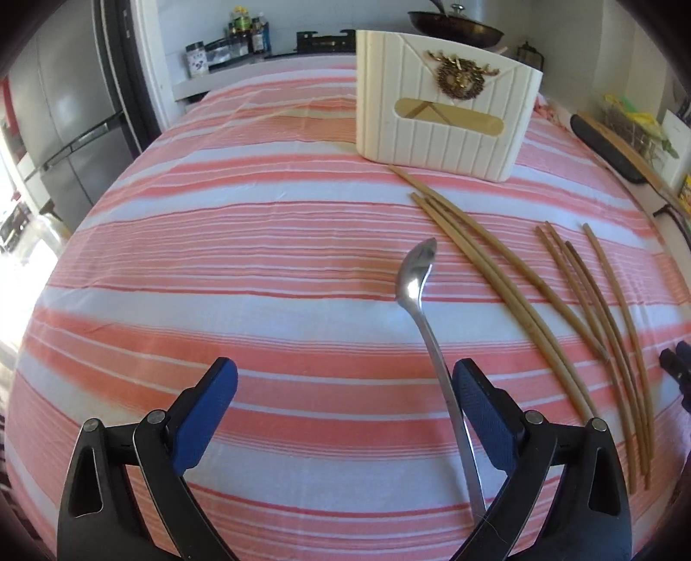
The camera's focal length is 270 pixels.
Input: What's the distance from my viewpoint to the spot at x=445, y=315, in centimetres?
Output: Approx. 13.6cm
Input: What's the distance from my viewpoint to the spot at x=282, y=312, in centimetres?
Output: Approx. 13.9cm
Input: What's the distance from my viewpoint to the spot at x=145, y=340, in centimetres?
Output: Approx. 12.7cm
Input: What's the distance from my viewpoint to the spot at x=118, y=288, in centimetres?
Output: Approx. 15.0cm
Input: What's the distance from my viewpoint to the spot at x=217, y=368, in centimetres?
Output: Approx. 9.6cm
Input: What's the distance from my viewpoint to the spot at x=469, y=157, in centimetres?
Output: Approx. 20.2cm
